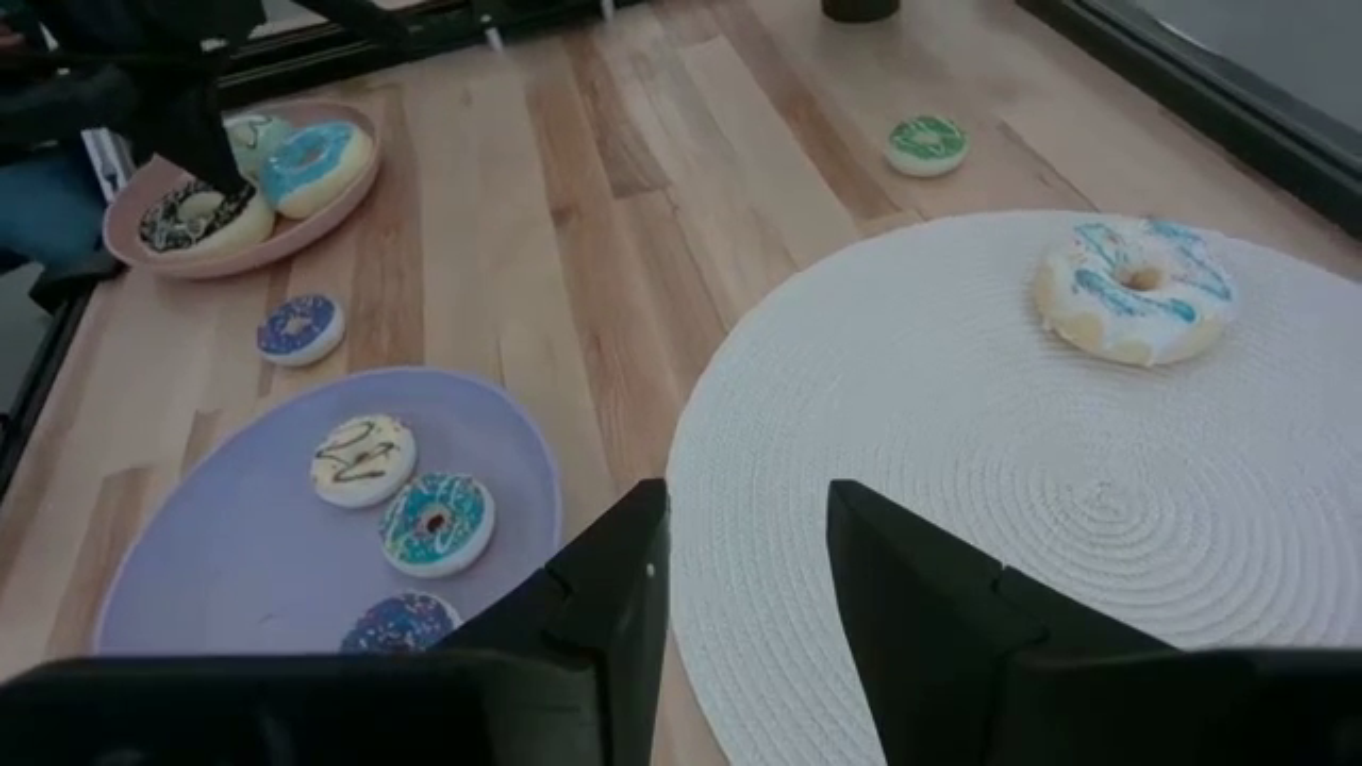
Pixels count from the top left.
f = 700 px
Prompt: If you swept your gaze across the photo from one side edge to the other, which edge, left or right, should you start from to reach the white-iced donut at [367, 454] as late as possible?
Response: Right.

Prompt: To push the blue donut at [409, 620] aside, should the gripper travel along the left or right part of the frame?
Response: Left.

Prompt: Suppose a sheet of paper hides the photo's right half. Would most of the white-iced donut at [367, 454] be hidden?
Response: No.

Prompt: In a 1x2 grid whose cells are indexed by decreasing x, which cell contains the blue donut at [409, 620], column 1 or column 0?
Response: Column 1.

